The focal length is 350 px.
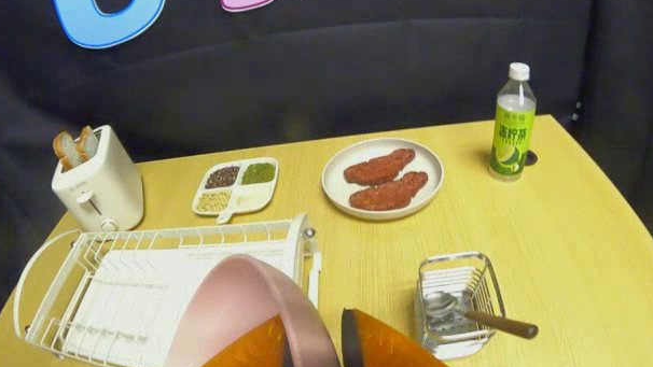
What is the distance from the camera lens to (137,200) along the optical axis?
0.583m

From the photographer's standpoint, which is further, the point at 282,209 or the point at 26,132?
the point at 26,132

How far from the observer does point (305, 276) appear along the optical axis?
43.9cm

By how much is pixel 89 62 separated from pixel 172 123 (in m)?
0.261

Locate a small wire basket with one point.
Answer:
(460, 288)

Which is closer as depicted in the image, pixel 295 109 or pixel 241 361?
pixel 241 361

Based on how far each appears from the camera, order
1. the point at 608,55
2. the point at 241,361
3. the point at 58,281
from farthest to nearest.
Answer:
1. the point at 608,55
2. the point at 58,281
3. the point at 241,361

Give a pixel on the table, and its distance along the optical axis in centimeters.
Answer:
[598,285], 33.2 centimeters

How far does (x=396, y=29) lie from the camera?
2.033 ft

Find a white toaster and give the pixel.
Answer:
(99, 183)

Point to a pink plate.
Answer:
[233, 307]

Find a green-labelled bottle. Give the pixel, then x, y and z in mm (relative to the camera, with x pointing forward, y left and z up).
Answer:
(513,124), at (446, -266, 95)

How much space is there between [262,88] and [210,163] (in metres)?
0.205

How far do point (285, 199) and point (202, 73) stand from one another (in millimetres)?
349

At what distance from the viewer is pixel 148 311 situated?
420 mm

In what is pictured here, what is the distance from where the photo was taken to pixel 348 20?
0.603m

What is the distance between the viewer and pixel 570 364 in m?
0.267

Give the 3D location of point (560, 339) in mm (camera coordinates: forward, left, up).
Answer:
(297, -266, -208)

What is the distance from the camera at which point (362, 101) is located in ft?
2.366

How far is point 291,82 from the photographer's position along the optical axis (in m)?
0.683

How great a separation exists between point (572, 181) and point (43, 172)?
1.272m

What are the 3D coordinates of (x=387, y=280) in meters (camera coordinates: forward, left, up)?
(0.423, -0.076, -0.140)

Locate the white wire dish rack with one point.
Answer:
[101, 285]
